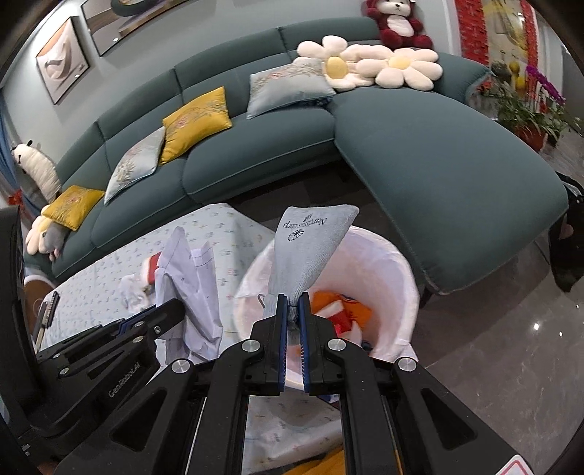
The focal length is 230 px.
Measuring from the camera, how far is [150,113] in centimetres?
108.9

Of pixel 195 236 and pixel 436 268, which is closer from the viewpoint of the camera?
pixel 436 268

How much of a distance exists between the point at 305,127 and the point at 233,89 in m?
0.641

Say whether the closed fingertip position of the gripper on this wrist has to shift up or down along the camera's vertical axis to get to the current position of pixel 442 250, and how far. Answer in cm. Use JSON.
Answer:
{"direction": "up", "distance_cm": 2.7}

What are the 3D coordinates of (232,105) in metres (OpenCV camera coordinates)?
(-0.357, -0.821, 1.107)

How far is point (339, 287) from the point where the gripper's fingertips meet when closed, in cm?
34.6

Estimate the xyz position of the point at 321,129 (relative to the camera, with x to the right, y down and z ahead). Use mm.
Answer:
(113, -474, 839)

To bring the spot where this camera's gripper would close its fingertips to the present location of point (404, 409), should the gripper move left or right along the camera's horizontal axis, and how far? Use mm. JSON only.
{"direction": "right", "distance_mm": 31}

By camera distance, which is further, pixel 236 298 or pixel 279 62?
pixel 279 62

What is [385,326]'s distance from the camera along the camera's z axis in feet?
1.232

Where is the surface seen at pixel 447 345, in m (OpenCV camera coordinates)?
(0.503, 0.327, 0.561)

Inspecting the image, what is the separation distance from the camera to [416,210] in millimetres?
463

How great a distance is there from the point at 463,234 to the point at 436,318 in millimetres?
385

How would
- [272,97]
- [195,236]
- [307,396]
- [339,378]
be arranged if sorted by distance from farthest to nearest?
[272,97]
[195,236]
[307,396]
[339,378]

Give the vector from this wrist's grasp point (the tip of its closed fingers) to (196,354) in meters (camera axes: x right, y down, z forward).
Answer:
(-0.080, 0.052, 0.028)

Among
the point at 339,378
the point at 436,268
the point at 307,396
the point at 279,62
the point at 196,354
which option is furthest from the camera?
the point at 279,62

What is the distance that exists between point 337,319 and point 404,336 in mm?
217

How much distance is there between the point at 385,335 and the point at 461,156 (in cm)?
53.7

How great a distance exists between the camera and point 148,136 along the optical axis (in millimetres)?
1048

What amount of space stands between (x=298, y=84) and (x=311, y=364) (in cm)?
110.7

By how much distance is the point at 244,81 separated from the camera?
1067 millimetres

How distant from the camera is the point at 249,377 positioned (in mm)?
67

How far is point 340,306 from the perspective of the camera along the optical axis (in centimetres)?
44.2

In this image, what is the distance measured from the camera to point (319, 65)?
0.932 meters

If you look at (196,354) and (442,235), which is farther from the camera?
(442,235)

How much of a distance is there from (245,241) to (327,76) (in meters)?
1.151

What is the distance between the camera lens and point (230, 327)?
0.323 metres
